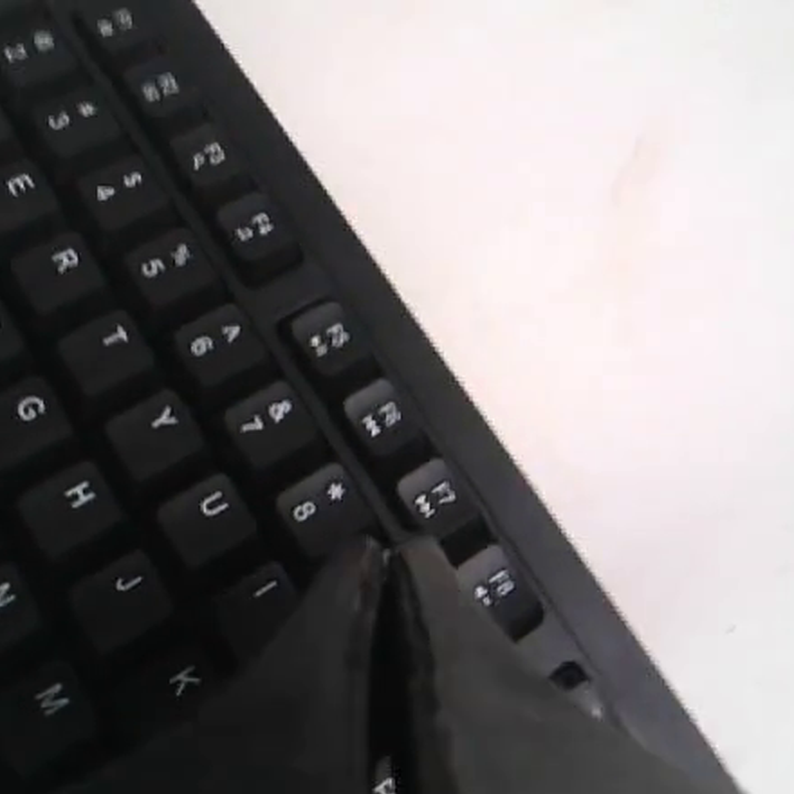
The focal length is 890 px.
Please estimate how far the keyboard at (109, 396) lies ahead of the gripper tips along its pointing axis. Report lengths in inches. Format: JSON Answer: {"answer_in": 2.2}
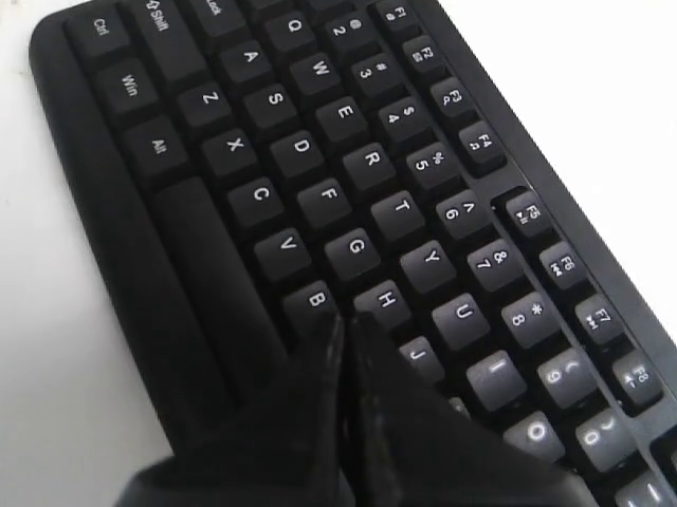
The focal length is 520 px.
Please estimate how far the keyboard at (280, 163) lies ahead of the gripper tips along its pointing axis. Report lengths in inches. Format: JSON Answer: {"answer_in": 2.5}
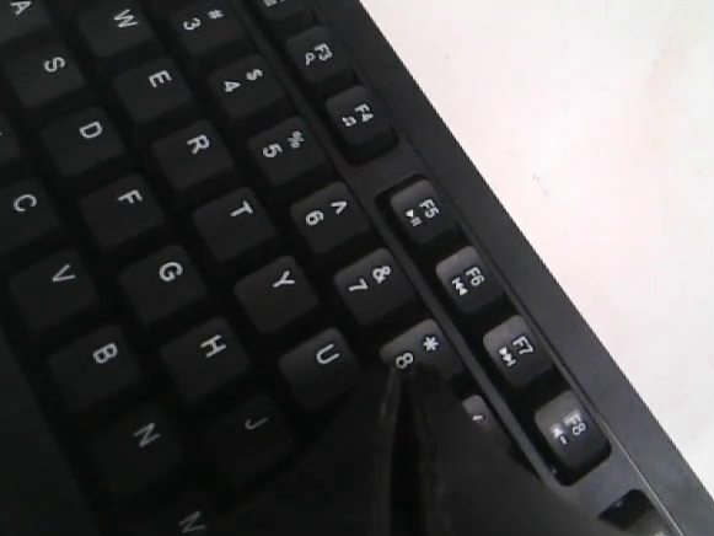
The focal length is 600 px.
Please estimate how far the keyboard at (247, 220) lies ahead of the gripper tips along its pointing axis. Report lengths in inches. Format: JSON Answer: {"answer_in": 1.2}
